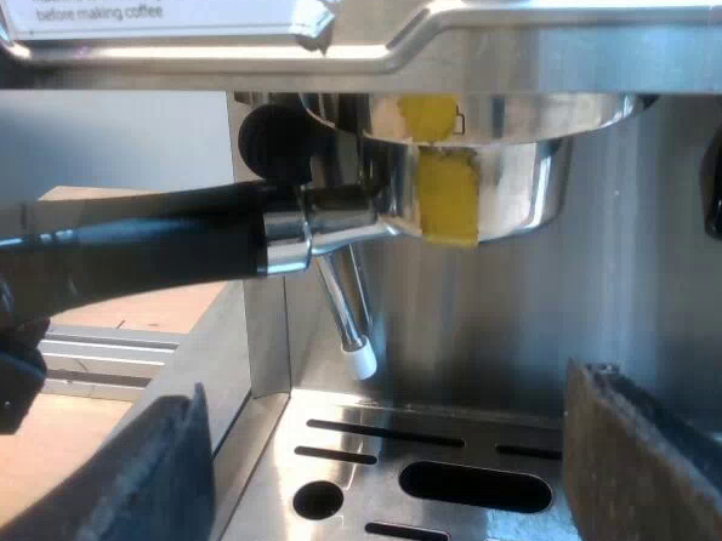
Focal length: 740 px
Work out how much farther the espresso machine at pixel column 655, row 273 lies from the camera than the metal holder at pixel column 510, row 195 does. [m] No need to be exact. Format: JSON
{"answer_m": 0.08}
Looking at this photo, what's the depth of the steam wand at pixel column 340, row 303 (m)? No need to be exact. Format: JSON
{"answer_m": 0.30}
How far off is the drip tray at pixel column 266, row 462 from whoever took this picture (m)? No need to be exact. Format: JSON
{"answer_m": 0.29}
The surface at column 553, row 46 is how far from the camera (m)? No need to be exact. Format: JSON
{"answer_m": 0.13}
please estimate depth for the surface at column 301, row 63
[m] No need to be exact. Format: JSON
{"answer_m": 0.14}
